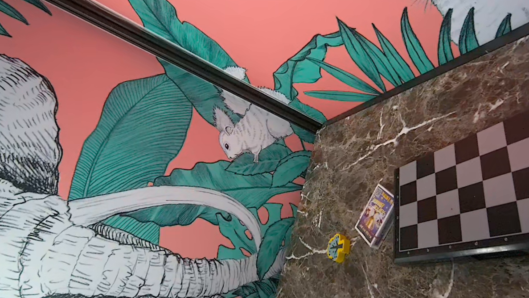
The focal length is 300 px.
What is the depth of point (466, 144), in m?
0.39
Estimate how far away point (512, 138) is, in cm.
34.2
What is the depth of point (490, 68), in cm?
43.4
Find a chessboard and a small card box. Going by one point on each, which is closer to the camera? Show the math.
Chessboard: pixel (526, 174), depth ≈ 31.7 cm
Small card box: pixel (375, 216), depth ≈ 51.4 cm
Depths: 31.7 < 51.4
Answer: chessboard
